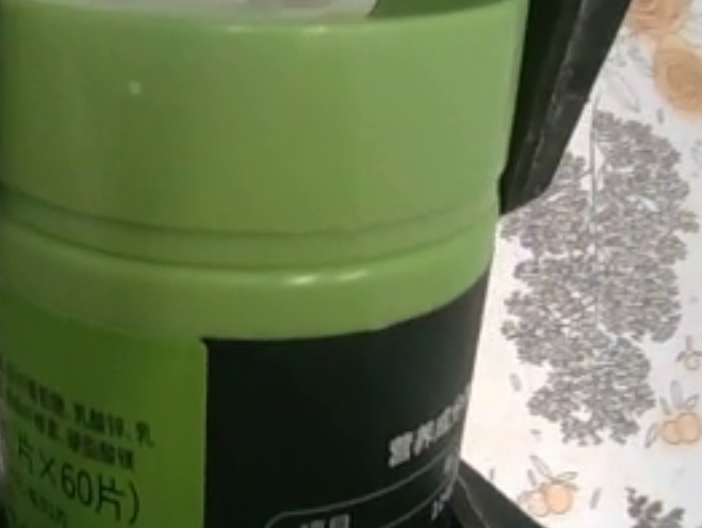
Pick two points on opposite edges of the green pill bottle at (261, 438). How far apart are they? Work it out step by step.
Physical span ≈ 4.4 cm
Edges: (1, 425), (456, 448)
Span in the image = √((456 − 1)² + (448 − 425)²) = 456 px
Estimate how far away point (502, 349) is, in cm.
36.2
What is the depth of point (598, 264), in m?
0.38
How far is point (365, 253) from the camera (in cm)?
8.2
